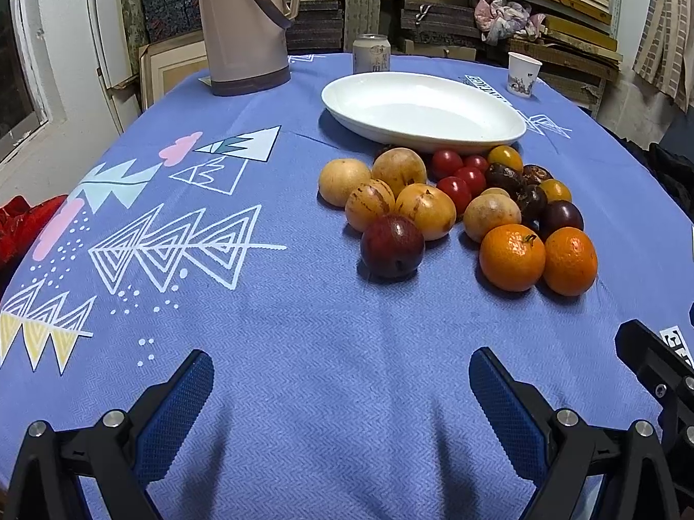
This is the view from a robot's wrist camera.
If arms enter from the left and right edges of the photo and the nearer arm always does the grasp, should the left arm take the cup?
no
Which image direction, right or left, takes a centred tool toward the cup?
right
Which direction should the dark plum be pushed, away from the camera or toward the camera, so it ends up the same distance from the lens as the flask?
away from the camera
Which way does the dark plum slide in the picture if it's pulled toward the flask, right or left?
left
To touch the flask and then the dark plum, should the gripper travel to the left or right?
right
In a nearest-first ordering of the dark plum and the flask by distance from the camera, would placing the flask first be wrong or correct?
wrong
